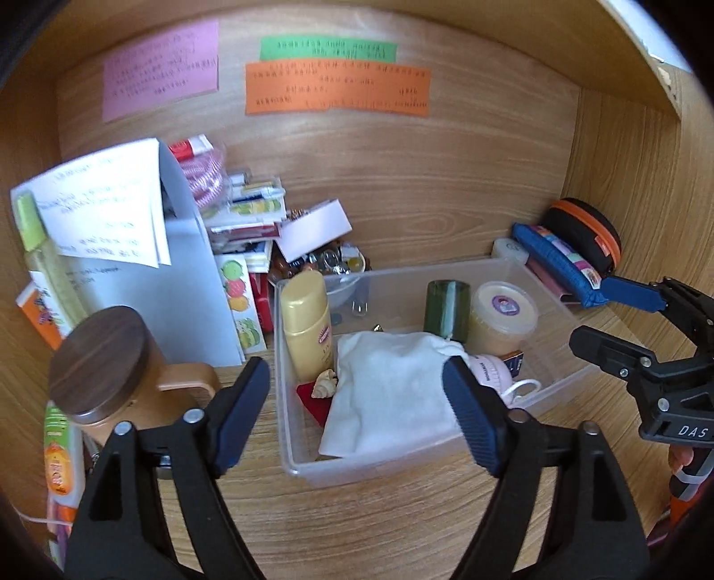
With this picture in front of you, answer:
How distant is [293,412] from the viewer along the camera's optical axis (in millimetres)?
149

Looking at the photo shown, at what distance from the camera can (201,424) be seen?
6.5 centimetres

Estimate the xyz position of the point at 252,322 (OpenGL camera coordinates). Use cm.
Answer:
(-9.6, -3.0, -23.8)

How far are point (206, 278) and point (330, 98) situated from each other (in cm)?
22.1

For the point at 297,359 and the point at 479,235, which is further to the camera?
the point at 479,235

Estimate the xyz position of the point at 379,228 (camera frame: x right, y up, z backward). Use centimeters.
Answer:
(3.0, 8.0, -35.6)

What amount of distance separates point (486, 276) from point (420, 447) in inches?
8.33

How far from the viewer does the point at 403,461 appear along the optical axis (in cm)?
15.6

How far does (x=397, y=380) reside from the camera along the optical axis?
0.482 feet

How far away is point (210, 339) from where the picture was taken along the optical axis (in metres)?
0.226

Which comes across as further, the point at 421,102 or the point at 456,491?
the point at 421,102

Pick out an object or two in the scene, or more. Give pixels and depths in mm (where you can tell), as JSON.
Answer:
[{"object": "white cloth", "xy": [388, 393], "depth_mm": 146}, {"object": "cream tub", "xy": [501, 312], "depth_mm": 220}, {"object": "small seashell", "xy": [325, 382], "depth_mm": 197}, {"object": "wooden-lidded mug", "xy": [111, 365]}, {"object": "paper stand", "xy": [133, 249], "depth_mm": 117}, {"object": "clear plastic bin", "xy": [401, 464]}]

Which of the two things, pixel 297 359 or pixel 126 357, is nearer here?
pixel 126 357

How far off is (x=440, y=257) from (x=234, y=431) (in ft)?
1.277

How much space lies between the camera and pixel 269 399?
8.63 inches

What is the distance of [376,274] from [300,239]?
0.081 metres

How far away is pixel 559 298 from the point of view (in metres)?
0.328

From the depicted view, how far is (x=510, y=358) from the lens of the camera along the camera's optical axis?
0.708 feet
